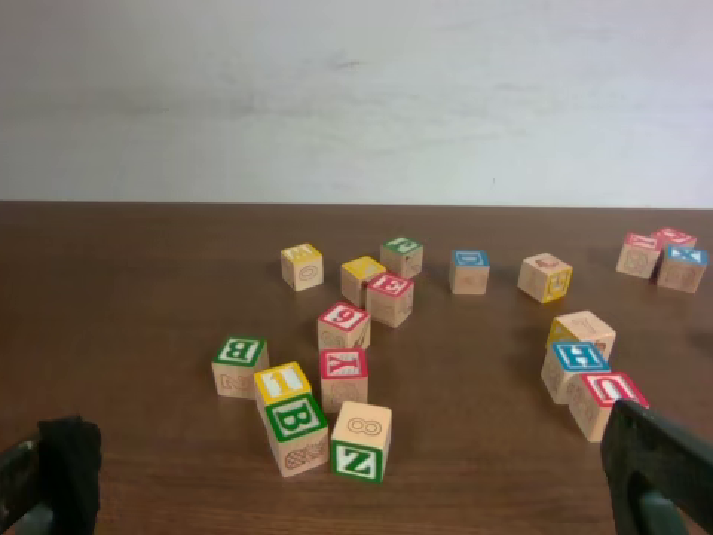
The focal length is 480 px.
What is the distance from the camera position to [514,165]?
1.948 ft

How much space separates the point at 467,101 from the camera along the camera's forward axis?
0.558 m

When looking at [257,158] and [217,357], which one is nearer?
[217,357]

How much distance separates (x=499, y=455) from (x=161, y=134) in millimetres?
523

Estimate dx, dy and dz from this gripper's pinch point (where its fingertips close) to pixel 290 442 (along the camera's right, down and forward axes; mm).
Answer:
(-32, 62, 169)

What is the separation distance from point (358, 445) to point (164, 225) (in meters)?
0.417

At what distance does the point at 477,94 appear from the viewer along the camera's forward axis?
0.554 m

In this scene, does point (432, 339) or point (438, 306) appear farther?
point (438, 306)

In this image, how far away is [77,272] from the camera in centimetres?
47.6

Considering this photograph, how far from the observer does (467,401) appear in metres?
0.331

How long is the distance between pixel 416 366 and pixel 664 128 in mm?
438

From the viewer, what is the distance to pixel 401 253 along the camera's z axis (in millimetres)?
452

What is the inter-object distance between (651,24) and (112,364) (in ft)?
2.014

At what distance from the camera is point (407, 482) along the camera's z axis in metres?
0.277

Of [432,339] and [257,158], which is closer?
[432,339]

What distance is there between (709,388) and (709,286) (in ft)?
0.514

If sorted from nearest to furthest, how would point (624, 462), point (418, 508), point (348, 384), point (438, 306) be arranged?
1. point (624, 462)
2. point (418, 508)
3. point (348, 384)
4. point (438, 306)

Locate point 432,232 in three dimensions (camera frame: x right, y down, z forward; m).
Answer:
(0.087, -0.040, 0.558)

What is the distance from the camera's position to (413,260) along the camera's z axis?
1.514 ft

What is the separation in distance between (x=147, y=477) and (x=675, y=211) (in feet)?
2.110

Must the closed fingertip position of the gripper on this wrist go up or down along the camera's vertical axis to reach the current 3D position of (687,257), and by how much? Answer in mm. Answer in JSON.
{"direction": "up", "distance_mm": 43}

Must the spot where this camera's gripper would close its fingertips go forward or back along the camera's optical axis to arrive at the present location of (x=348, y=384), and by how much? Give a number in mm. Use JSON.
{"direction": "forward", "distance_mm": 214}

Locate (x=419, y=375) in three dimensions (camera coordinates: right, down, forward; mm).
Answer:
(46, 79, 354)

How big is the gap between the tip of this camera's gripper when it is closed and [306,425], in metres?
0.187

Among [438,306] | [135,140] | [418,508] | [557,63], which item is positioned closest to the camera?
[418,508]

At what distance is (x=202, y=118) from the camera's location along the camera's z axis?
578mm

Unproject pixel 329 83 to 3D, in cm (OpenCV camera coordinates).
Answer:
(-3.2, -21.1, 55.3)
